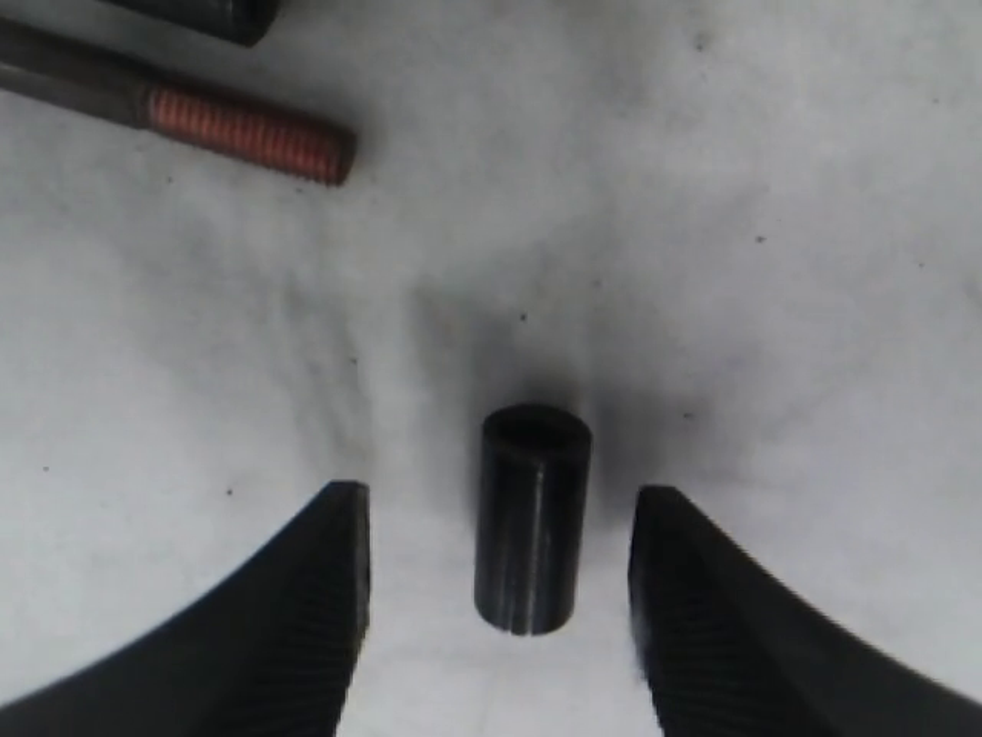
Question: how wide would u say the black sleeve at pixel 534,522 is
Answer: 0.017m

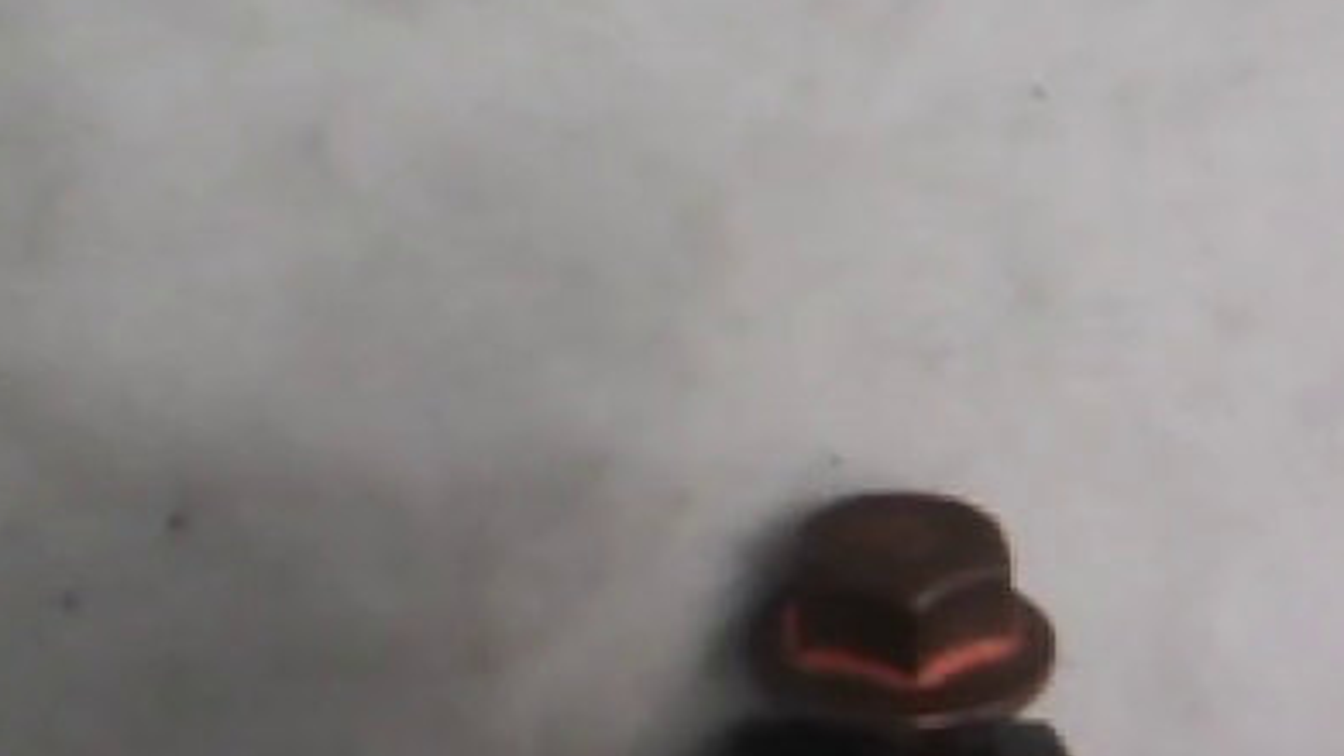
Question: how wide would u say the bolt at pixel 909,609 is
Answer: 0.020m

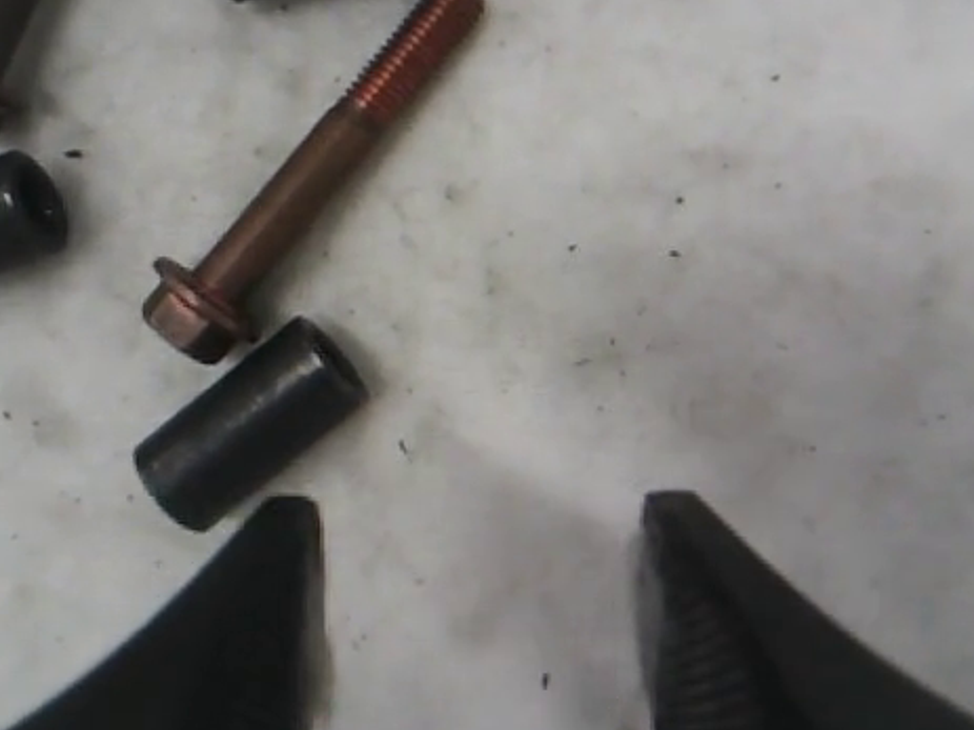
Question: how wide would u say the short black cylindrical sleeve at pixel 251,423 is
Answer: 0.017m

